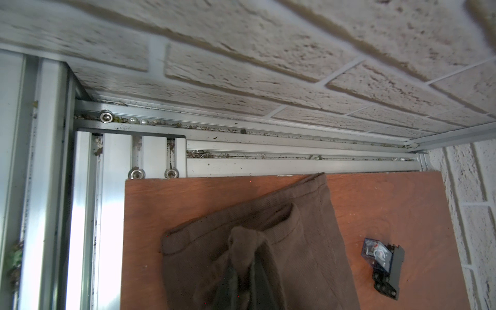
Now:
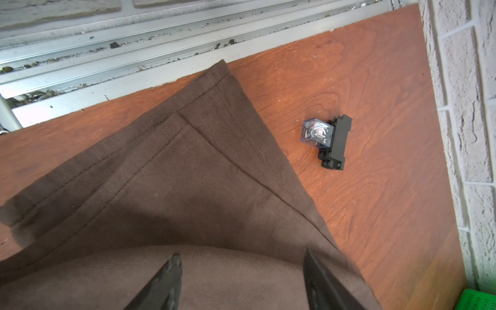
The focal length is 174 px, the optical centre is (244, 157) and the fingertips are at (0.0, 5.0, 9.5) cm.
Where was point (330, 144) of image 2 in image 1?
[388, 269]
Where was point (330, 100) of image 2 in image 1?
[384, 226]
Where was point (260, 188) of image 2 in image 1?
[330, 292]
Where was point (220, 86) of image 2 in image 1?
[319, 191]
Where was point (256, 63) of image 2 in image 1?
[339, 180]
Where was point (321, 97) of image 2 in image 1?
[378, 222]
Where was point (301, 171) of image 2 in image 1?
[358, 286]
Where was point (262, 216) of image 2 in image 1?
out of view
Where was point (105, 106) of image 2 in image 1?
[247, 179]
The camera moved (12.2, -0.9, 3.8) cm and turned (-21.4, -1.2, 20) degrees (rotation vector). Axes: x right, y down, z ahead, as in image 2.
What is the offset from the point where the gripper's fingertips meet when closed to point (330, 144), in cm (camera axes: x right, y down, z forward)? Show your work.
Match in image 1: (388, 269)
Lens distortion: small
With the camera's turn undone = (388, 269) rotated by (21.4, 1.2, -20) degrees = (396, 145)
Shift in x = 396 - 330 = 66 px
Pixels from centre = 396 - 244 = 152 px
Depth = (focal length · move right - pixels from centre · move ahead) / shift = (174 · 12.2 - 152 · 3.8) / 66 = (2122.8 - 577.6) / 66 = 1545.2 / 66 = 23.4 cm
Right of the camera = (x - centre x) · depth / focal length = (330 - 244) · 23.4 / 174 = 11.6 cm
Down from the camera = (y - centre y) · depth / focal length = (144 - 157) · 23.4 / 174 = -1.7 cm
From the fingertips = (right, down, depth) - fingertips = (11.6, -1.7, 23.4) - (0.0, 5.0, 9.5) = (11.6, -6.7, 13.9) cm
Would the fingertips close on that exact spot? no
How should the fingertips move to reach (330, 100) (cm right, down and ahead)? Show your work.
Match in image 1: (384, 226)
Lens distortion: small
With the camera's turn undone = (384, 226) rotated by (21.4, 1.2, -20) degrees = (391, 108)
Shift in x = 391 - 330 = 61 px
Pixels from centre = 391 - 244 = 147 px
Depth = (focal length · move right - pixels from centre · move ahead) / shift = (174 · 12.2 - 147 · 3.8) / 61 = (2122.8 - 558.6) / 61 = 1564.2 / 61 = 25.6 cm
Right of the camera ≈ 12.7 cm
Down from the camera ≈ -8.0 cm
From the fingertips = (right, down, depth) - fingertips = (12.7, -8.0, 25.6) - (0.0, 5.0, 9.5) = (12.7, -13.0, 16.1) cm
Would the fingertips close on that exact spot? no
